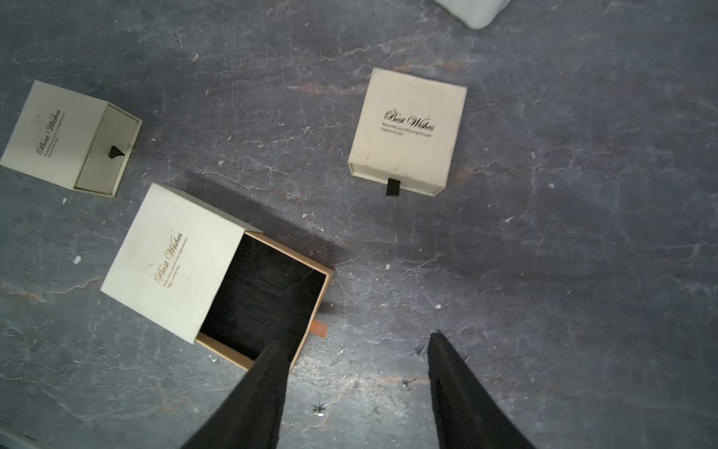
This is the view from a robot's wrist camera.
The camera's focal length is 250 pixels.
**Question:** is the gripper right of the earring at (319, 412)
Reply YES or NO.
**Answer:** YES.

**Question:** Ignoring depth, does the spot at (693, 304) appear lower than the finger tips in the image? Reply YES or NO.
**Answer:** NO.

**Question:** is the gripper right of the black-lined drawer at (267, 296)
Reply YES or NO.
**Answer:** YES.

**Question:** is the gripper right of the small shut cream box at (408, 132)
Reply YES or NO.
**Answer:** NO.

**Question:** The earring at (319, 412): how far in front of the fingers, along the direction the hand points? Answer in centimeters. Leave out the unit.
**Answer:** 6.1

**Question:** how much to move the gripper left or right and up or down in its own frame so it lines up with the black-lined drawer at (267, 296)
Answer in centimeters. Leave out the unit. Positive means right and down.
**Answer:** -7.3, 6.2

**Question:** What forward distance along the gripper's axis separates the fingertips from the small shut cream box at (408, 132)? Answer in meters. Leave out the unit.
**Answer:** 0.148

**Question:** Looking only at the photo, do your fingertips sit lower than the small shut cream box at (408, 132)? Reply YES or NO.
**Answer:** YES.

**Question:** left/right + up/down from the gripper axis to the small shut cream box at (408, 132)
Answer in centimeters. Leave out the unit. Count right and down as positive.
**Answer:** 4.2, -5.5

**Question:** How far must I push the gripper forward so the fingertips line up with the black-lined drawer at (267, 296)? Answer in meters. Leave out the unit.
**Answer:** 0.099

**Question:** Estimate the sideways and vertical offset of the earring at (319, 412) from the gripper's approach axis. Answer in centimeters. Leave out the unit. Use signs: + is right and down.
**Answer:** -3.0, 14.7

